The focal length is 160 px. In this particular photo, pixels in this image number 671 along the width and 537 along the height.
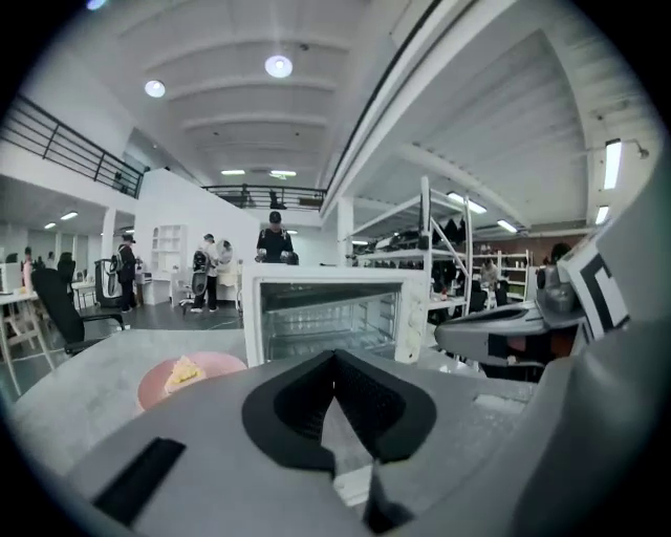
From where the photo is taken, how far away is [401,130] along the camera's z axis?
4.032 feet

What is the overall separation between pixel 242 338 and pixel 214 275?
10.342 feet

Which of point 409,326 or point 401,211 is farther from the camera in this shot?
point 401,211

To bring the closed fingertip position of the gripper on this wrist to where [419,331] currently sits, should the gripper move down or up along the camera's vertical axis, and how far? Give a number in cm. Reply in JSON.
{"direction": "down", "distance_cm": 10.7}

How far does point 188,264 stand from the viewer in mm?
3048

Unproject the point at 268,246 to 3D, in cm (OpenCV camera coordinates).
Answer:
(-102.1, -36.3, 232.8)

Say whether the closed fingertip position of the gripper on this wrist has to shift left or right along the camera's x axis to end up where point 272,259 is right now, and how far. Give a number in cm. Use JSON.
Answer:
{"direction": "left", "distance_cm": 98.4}

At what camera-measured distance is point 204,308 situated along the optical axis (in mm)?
2886

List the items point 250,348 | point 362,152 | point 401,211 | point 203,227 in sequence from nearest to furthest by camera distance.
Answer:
point 250,348, point 401,211, point 362,152, point 203,227

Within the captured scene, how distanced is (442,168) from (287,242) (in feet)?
8.65

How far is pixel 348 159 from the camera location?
7.364 ft

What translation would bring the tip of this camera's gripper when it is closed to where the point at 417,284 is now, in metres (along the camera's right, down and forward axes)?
(0.198, -0.018, 0.260)

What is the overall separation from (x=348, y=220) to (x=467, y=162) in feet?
7.65

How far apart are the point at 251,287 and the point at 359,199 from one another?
3.84 meters

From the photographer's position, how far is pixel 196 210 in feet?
9.98

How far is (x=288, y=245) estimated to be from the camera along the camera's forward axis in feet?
8.12

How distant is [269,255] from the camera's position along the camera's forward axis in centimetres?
234.1

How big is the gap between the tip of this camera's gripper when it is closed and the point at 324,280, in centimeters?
19.7

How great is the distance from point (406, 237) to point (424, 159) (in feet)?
4.19

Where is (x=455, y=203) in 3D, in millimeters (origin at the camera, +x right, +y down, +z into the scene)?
(1105, -612, 1193)

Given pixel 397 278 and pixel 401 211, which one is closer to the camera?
pixel 397 278

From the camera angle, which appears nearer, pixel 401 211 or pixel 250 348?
pixel 250 348

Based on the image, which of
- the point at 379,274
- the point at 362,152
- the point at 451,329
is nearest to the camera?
the point at 451,329

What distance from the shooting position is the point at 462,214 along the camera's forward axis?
4.228 feet

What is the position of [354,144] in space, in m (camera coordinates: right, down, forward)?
(0.281, -1.810, 1.914)

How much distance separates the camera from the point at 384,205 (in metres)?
3.82

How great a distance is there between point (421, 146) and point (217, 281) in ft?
14.95
